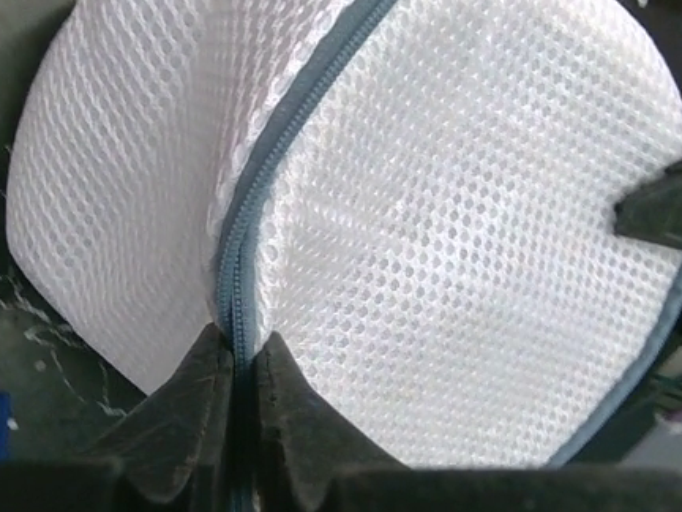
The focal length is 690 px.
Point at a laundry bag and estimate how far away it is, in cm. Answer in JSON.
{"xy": [352, 108], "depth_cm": 13.0}
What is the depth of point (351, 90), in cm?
12.8
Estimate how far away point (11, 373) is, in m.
0.23
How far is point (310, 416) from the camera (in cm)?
9.3
